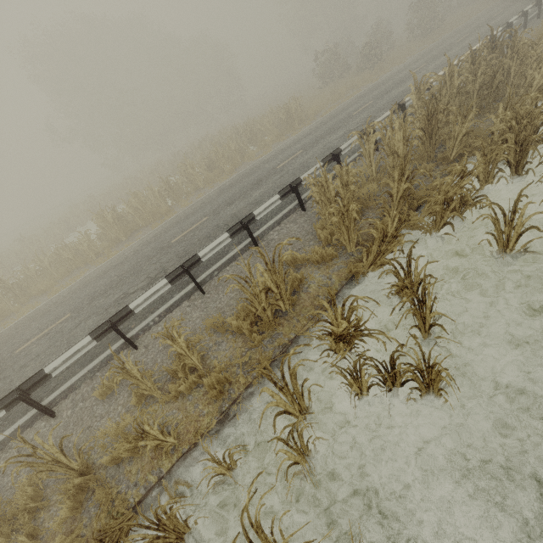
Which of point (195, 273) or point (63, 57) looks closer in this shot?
point (195, 273)

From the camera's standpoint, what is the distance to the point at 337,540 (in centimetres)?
326

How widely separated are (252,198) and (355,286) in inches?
255

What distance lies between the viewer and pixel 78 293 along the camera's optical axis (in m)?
10.3

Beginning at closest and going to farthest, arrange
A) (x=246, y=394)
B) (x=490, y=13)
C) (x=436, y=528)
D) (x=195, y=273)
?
1. (x=436, y=528)
2. (x=246, y=394)
3. (x=195, y=273)
4. (x=490, y=13)

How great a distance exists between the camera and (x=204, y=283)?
294 inches

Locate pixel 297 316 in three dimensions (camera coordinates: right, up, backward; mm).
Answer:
(511, -879, -5359)

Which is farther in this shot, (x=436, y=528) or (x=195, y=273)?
(x=195, y=273)

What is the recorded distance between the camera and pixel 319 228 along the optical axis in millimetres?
6914

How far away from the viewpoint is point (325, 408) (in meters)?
4.49

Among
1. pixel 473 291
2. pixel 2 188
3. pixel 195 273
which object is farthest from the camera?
pixel 2 188

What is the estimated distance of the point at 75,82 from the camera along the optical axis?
3072cm

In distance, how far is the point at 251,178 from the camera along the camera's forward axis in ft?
42.4

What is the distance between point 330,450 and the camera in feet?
13.1

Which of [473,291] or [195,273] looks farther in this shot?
[195,273]

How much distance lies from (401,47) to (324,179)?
32803 millimetres

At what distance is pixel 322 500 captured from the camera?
360 centimetres

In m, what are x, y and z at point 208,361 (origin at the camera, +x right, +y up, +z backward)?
(-1.23, -1.74, -5.27)

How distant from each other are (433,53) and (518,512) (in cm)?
2537
